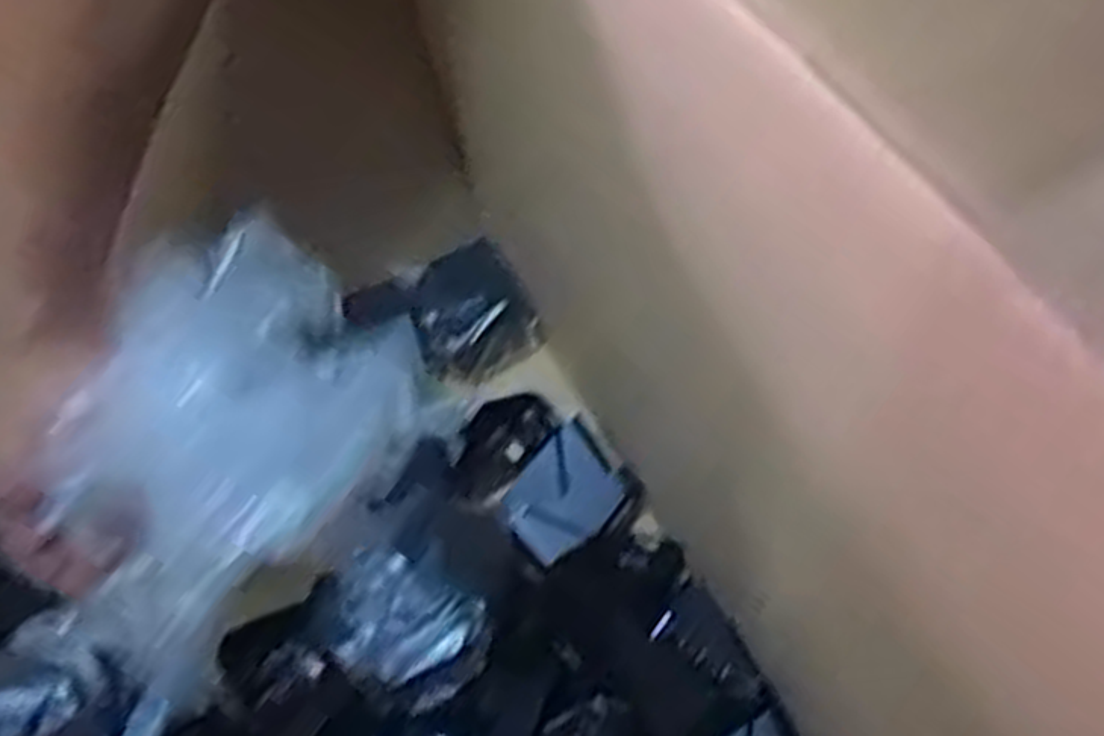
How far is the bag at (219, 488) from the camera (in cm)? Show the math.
Opposite edges: (404, 321), (96, 643)
Real size ≈ 20.5 cm
Size in the image = √((404 − 96)² + (643 − 321)²) = 446 px
Focal length ≈ 1170 px
Distance from the camera = focal length × real size / size in the image = 1170 × 20.5 / 446 = 53.8 cm
